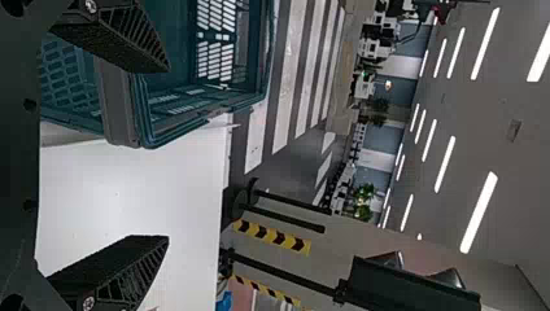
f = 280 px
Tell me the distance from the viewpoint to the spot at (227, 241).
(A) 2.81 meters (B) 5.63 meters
(A)
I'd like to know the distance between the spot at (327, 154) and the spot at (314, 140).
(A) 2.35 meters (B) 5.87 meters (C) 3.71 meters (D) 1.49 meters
(A)
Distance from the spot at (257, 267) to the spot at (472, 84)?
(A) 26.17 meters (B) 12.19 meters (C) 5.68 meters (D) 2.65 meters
(C)
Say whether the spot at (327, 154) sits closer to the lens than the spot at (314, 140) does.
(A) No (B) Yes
(A)
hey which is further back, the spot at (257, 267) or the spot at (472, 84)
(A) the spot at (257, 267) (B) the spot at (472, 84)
(B)
